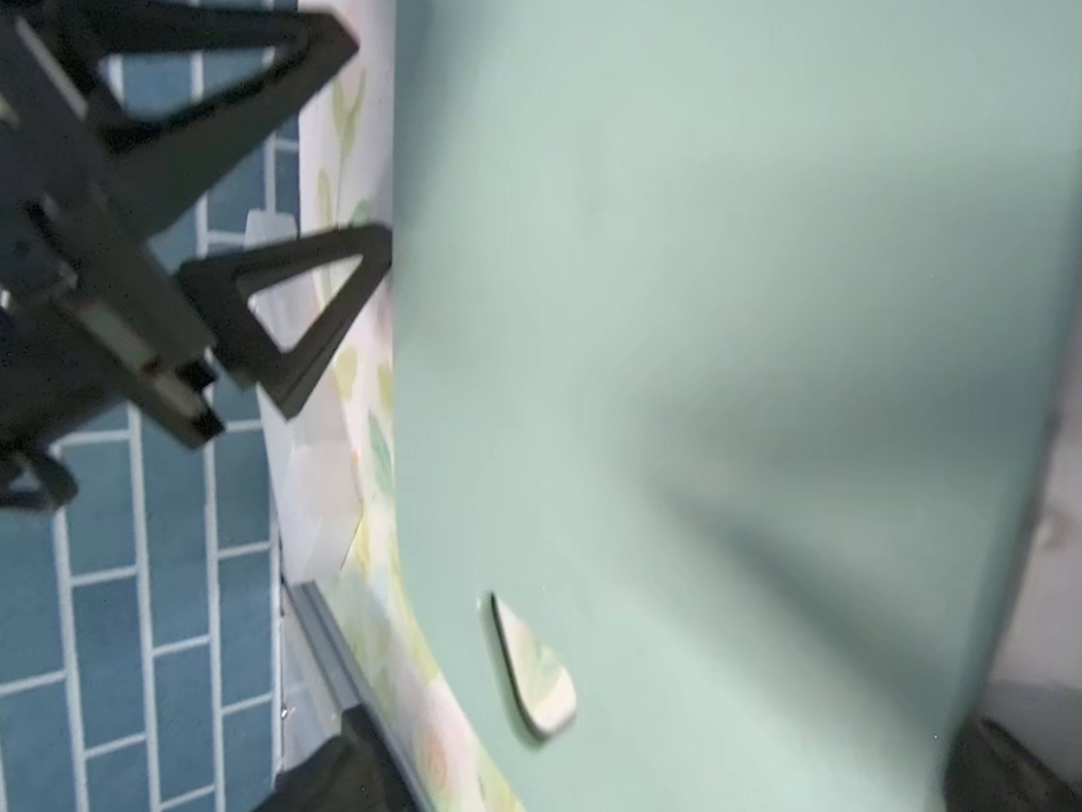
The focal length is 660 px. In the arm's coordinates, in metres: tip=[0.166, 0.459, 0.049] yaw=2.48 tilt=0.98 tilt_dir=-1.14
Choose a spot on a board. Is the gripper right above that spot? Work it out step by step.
Board: at (761, 281)
Going straight down, the gripper lands at: (785, 679)
Error right in the picture ≈ -0.007 m
Error up in the picture ≈ 0.064 m
Picture right, in the arm's axes = (cos(yaw), sin(yaw)) = (cos(2.48), sin(2.48)) = (-0.789, 0.614)
Picture up, in the arm's axes = (-sin(yaw), cos(yaw)) = (-0.614, -0.789)
Move = error right × picture right + error up × picture up = -0.007 × (-0.789, 0.614) + 0.064 × (-0.614, -0.789) = (-0.034, -0.055) m
New position = tip + move = (0.166, 0.459) + (-0.034, -0.055) = (0.132, 0.404) m
Length of the move = √((-0.034)² + (-0.055)²) = 0.065 m
Lined up (within 0.02 m)? 0.065 ≥ 0.02, so no
